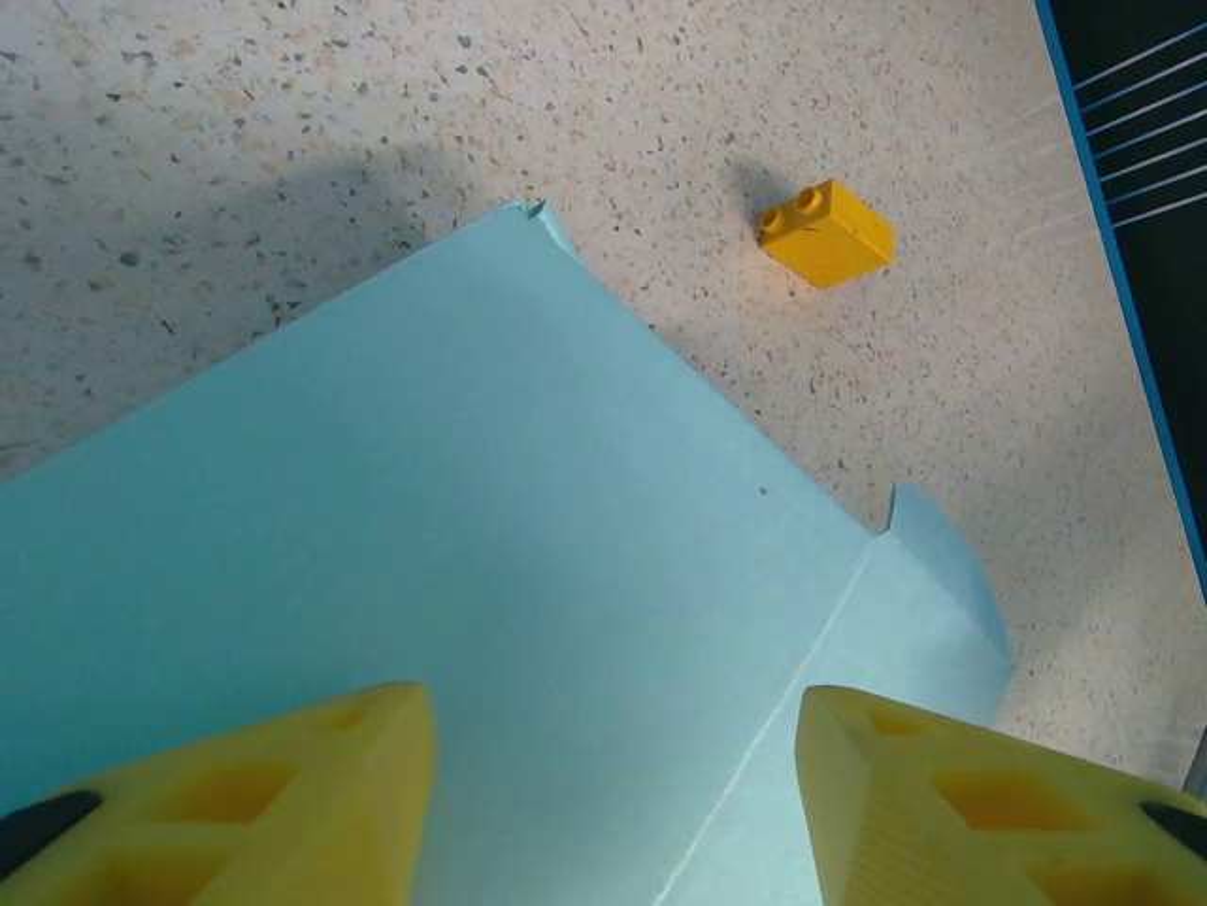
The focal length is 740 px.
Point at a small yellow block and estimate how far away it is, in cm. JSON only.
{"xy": [823, 234], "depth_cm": 25.8}
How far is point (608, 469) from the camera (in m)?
0.133
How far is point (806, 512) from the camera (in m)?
0.143
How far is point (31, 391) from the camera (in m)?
0.131
